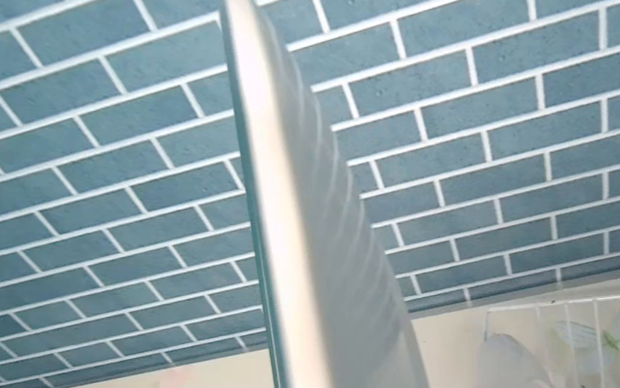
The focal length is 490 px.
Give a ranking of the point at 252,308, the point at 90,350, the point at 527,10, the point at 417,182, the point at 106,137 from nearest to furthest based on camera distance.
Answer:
the point at 527,10, the point at 417,182, the point at 106,137, the point at 252,308, the point at 90,350

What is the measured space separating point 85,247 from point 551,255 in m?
0.593

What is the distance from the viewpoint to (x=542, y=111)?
0.490 meters

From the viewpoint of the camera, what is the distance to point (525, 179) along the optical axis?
0.531 metres

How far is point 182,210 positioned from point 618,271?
551 millimetres

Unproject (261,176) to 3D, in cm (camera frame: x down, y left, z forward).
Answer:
(-0.2, 0.5, 6.9)

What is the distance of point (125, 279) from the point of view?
2.361 ft

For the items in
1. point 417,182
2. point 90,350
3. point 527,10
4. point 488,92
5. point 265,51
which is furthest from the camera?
point 90,350

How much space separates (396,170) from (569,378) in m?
0.289

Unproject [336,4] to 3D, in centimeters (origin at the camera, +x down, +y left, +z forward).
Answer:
(-15.8, -3.1, 48.7)

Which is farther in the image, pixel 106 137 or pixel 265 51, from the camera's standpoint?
pixel 106 137

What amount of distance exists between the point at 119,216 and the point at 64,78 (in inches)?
6.09

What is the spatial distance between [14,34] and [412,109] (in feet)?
1.245

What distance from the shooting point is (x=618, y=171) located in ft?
1.647

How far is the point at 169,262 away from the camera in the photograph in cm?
68.9

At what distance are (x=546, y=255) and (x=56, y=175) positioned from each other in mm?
586

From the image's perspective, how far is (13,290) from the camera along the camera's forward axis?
2.497 feet

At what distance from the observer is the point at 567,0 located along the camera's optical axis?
0.438m

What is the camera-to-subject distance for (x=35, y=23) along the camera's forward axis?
1.831 ft

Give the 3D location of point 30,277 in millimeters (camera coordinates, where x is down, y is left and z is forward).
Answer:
(112, 355, 745)

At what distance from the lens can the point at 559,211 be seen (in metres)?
0.541

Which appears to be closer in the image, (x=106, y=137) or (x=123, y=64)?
(x=123, y=64)

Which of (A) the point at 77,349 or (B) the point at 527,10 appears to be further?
(A) the point at 77,349
